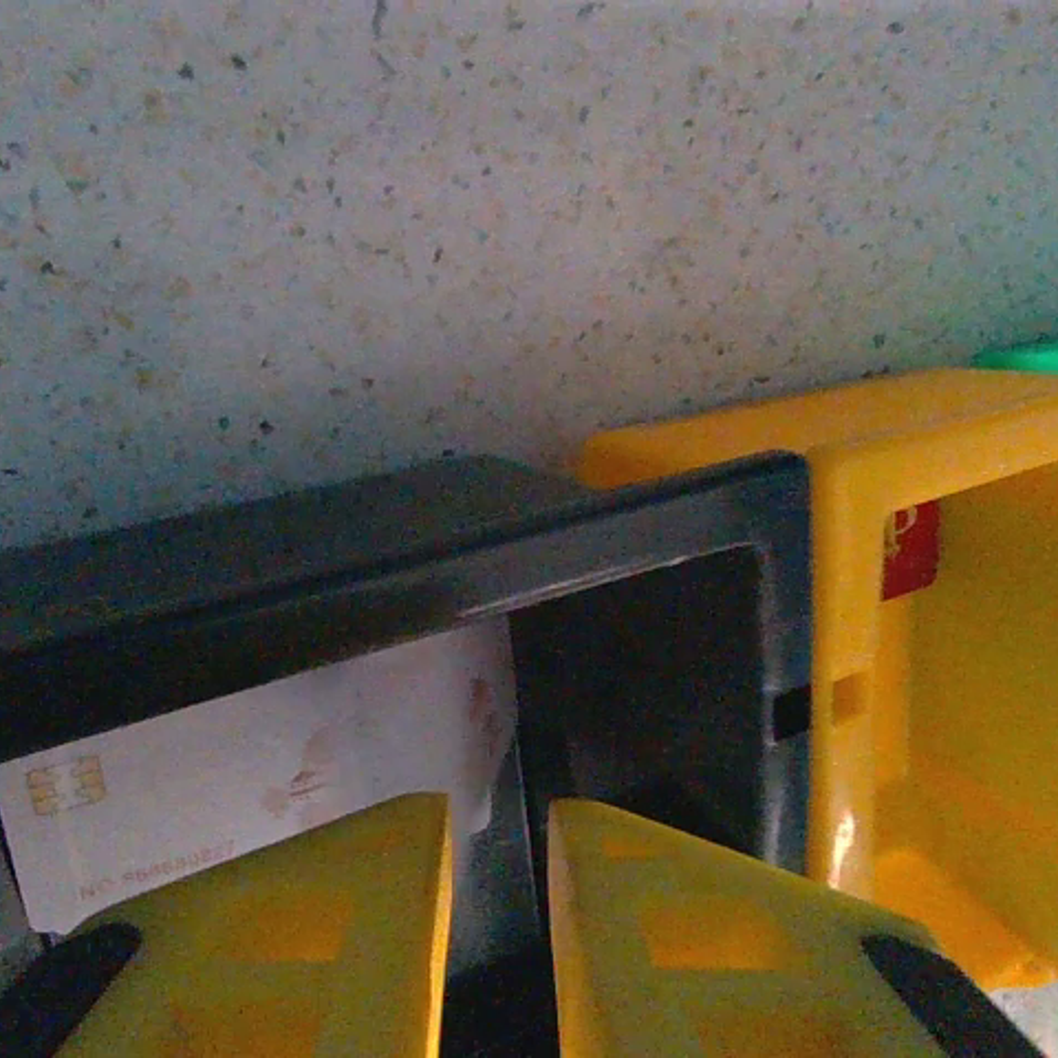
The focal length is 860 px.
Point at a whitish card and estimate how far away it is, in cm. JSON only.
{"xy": [243, 785], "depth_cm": 15.8}
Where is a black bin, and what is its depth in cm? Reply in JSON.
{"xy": [333, 574], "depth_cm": 8.7}
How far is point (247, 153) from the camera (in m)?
0.144
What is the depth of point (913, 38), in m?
0.197
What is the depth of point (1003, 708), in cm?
21.4
